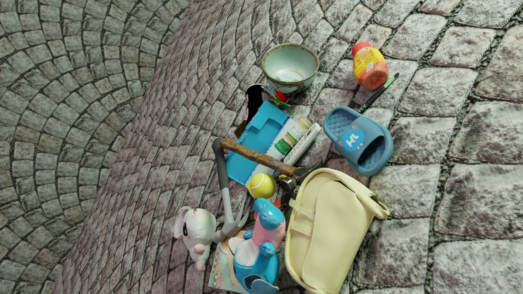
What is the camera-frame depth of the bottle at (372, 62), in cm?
86.2
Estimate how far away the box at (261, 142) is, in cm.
104.3
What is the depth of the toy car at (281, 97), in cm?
115.0
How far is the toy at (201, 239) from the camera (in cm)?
109.0
